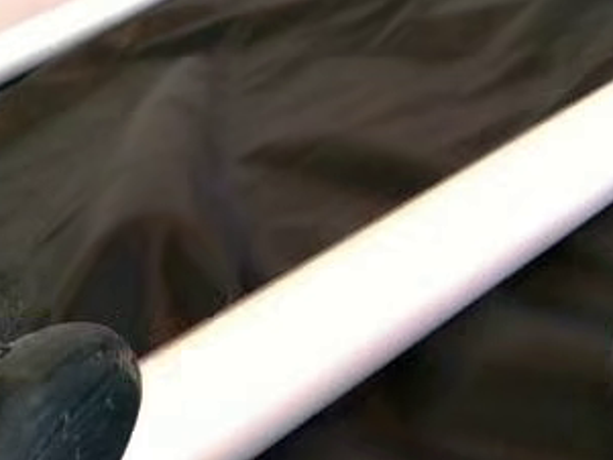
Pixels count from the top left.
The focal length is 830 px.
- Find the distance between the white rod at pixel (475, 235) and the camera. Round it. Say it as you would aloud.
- twenty-one centimetres
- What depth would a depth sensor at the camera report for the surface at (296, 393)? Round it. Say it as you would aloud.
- nineteen centimetres
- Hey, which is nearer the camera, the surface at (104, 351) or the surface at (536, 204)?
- the surface at (104, 351)
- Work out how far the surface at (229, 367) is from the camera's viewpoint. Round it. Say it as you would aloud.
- nineteen centimetres
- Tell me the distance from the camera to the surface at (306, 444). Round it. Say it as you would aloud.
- nineteen centimetres
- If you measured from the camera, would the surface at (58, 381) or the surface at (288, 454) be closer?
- the surface at (58, 381)
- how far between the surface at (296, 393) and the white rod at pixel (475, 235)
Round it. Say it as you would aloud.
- six centimetres
